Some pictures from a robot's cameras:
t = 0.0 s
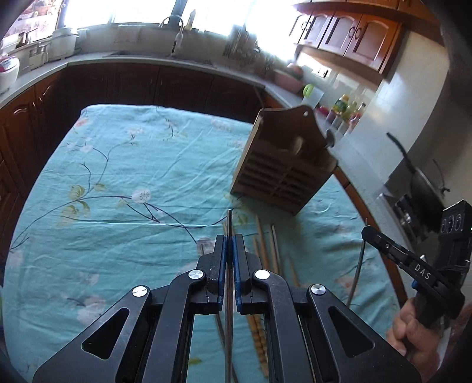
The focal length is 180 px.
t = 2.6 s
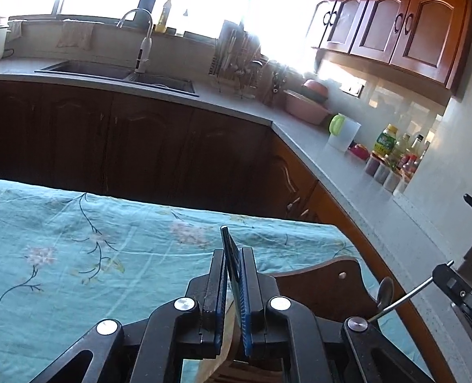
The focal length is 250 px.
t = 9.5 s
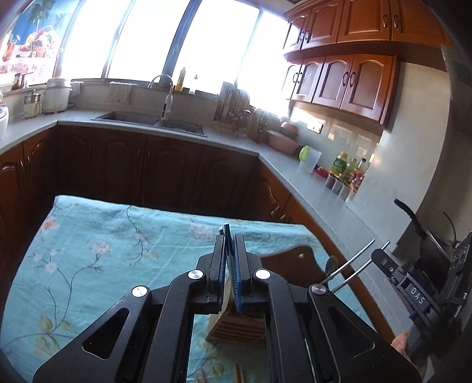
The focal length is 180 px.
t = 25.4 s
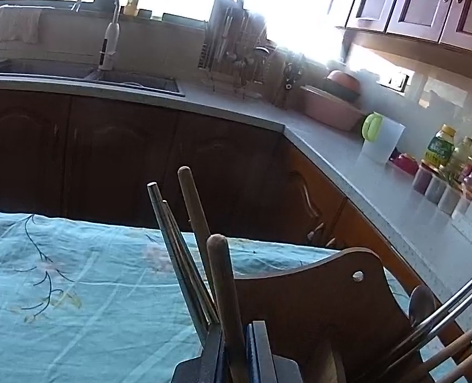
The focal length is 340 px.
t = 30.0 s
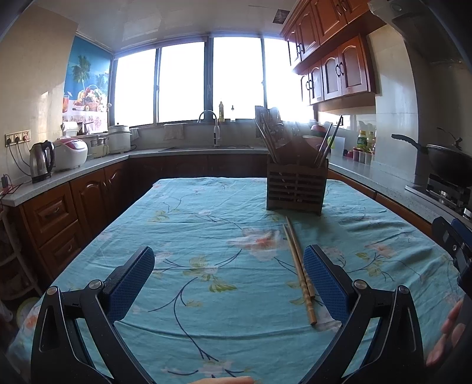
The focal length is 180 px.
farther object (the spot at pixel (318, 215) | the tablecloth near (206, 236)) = the spot at pixel (318, 215)
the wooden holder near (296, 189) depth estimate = 407 mm
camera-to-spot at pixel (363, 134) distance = 1064 mm
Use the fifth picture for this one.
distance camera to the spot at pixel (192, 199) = 516 mm
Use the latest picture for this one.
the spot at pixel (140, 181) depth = 1454 mm
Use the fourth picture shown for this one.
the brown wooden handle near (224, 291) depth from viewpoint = 101 mm
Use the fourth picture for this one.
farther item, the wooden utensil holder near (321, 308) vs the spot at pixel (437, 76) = the spot at pixel (437, 76)
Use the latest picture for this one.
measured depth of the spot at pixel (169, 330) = 143 mm
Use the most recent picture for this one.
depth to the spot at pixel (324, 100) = 1243 mm
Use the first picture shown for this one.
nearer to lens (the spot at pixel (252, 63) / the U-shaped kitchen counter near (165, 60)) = the U-shaped kitchen counter near (165, 60)
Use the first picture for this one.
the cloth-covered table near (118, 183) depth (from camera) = 254 mm
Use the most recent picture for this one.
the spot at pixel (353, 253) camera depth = 250 mm
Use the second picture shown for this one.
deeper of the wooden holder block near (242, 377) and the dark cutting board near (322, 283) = the dark cutting board
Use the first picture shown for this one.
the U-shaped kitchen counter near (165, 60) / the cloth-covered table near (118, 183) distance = 1011 mm
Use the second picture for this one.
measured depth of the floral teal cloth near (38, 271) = 235 mm
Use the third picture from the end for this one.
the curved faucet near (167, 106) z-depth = 1251 mm
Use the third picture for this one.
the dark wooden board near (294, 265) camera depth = 199 mm
